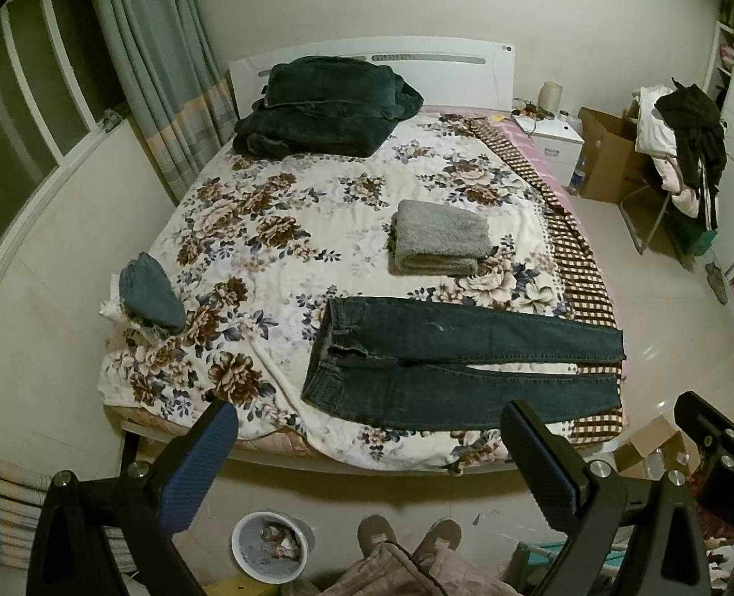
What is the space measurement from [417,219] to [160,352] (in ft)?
2.946

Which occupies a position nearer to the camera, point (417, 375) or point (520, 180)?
point (417, 375)

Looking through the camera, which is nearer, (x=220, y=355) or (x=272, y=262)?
(x=220, y=355)

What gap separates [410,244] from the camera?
0.860 meters

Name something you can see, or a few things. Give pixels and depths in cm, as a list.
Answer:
- dark green blanket [325,108]: 133.0 cm
- small grey-blue cloth [151,294]: 81.8 cm
- white bin [273,546]: 81.2 cm
- folded grey towel [438,238]: 87.9 cm
- floral bed [273,235]: 107.3 cm

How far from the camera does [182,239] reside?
3.668 ft

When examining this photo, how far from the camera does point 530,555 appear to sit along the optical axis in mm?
710

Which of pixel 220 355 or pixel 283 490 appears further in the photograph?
pixel 283 490

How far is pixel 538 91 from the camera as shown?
62.87 inches

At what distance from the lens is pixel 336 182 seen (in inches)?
48.23

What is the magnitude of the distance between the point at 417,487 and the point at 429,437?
1.493ft

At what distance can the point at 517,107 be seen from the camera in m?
1.681

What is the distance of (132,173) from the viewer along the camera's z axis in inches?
45.48

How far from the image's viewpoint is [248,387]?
78.2 cm

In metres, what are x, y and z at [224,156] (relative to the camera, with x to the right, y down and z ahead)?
(-0.772, -0.770, 1.475)

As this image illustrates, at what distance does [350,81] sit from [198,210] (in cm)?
102.1

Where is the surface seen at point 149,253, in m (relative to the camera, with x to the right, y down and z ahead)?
(-0.913, -0.193, 1.099)

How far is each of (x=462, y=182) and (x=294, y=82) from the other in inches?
40.17
